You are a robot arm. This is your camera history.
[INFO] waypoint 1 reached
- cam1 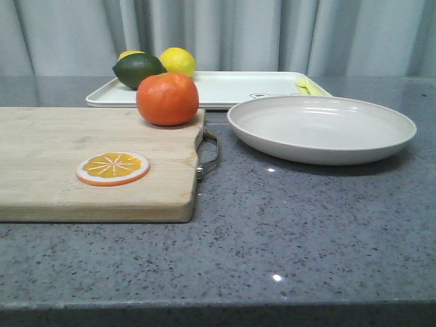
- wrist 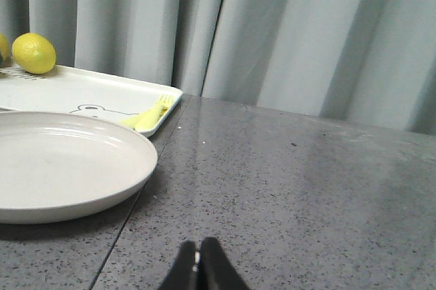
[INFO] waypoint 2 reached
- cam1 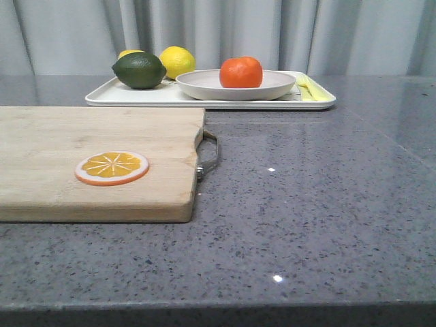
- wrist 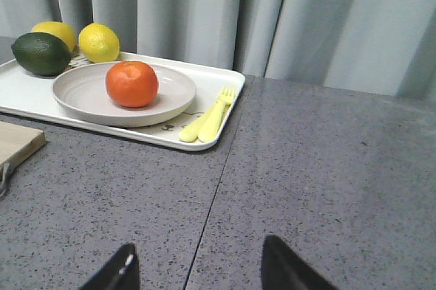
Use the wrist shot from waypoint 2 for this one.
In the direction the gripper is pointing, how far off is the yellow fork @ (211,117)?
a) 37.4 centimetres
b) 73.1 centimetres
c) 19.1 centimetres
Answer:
a
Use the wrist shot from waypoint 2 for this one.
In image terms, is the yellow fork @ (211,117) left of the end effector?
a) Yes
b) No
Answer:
b
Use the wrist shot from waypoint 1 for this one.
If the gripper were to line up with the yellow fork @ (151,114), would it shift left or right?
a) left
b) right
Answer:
a
